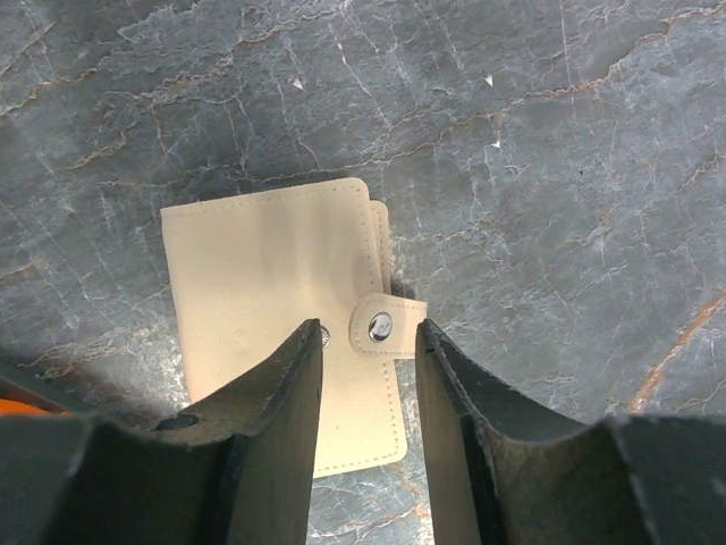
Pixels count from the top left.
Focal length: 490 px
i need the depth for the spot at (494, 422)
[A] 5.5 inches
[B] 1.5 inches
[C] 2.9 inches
[C]

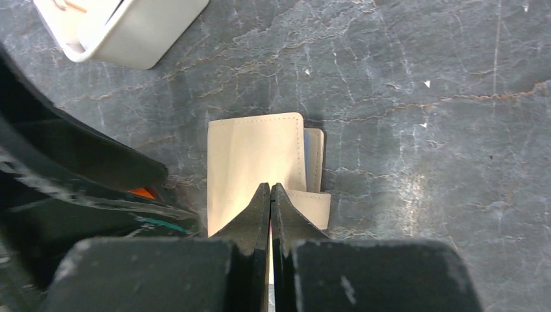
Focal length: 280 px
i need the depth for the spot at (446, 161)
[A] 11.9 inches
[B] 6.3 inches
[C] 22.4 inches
[B]

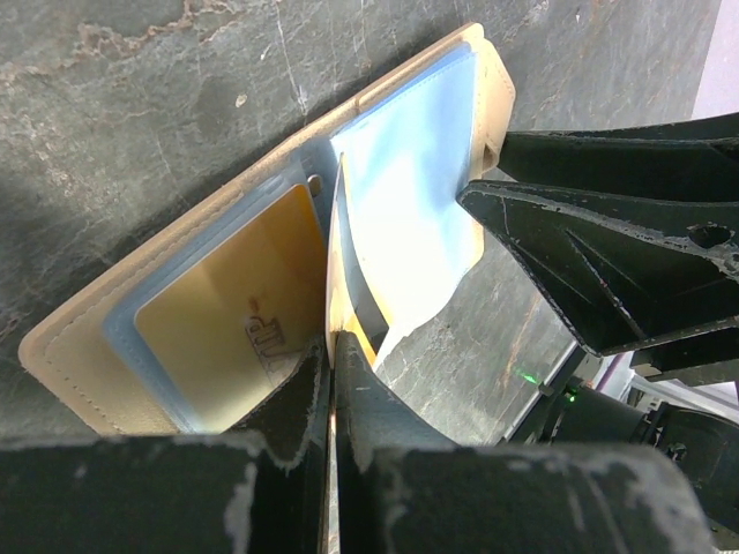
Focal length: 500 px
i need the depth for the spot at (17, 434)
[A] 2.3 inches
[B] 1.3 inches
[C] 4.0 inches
[C]

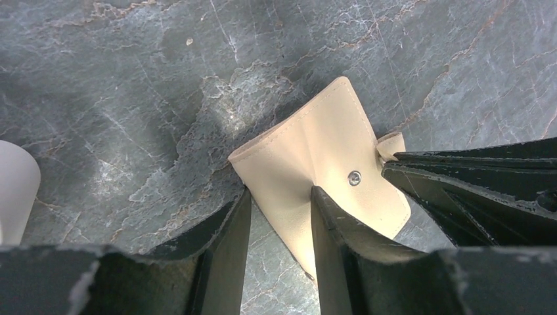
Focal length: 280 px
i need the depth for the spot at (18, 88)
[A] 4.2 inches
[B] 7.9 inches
[A]

